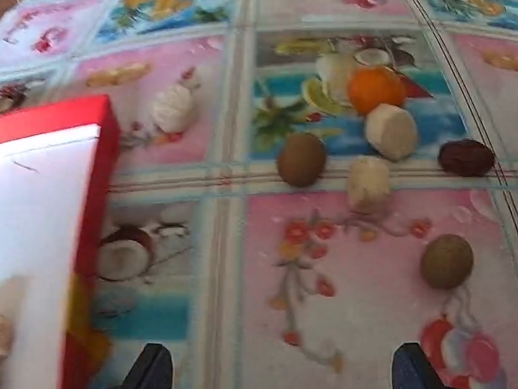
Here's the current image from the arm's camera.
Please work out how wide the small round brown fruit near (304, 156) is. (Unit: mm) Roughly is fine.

22 millimeters.

